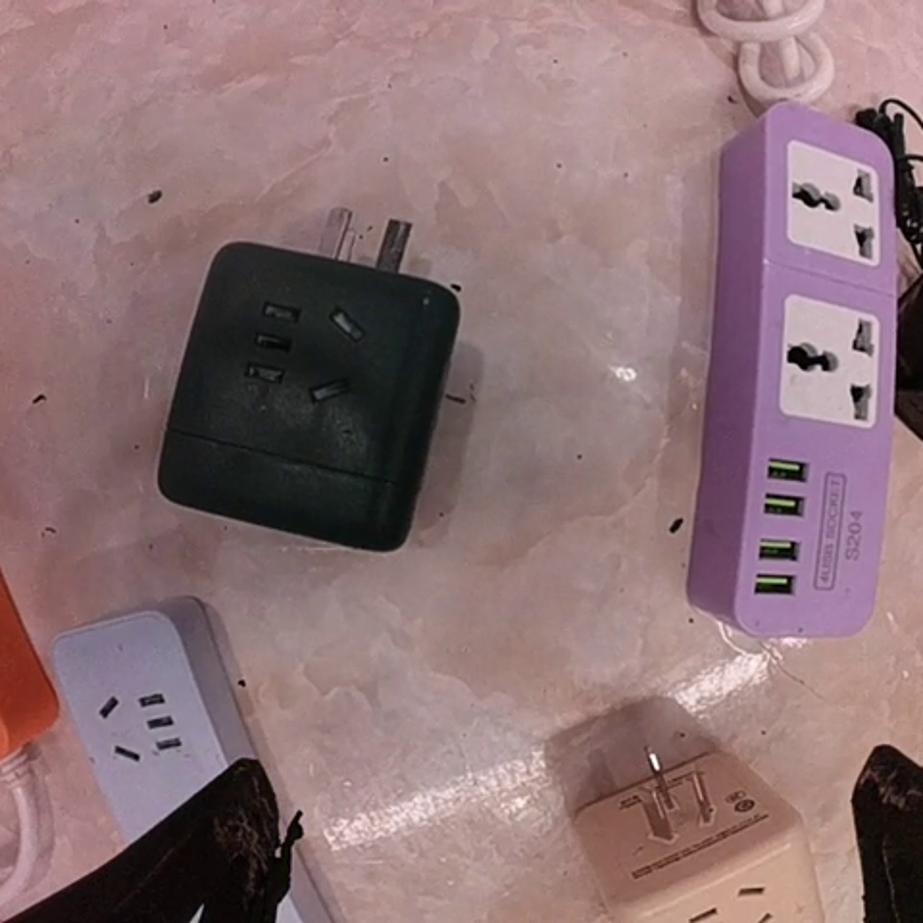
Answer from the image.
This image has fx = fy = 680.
Q1. In the wrist camera's image, what's the vertical gap between the beige cube adapter located at (697, 845) and the gripper's pointing direction?
A1. 7.2 cm down

Q2. Tool tip moves 20 cm along its heading. Still short of the purple power strip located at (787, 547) afterwards? (Y/N)
A2. N

Q3. Tell me the along-axis distance from the gripper's tips to the beige cube adapter located at (697, 845).
A3. about 3.4 cm

Q4. Sideways move to line up with the purple power strip, please.
A4. 6.3 cm right

Q5. Where's the beige cube adapter located at (697, 845) relative to the claw, left or right?
A5. right

Q6. Please give the horizontal and the vertical move that line up the jaws with the black cube adapter located at (308, 395).
A6. 5.0 cm left, then 4.2 cm up

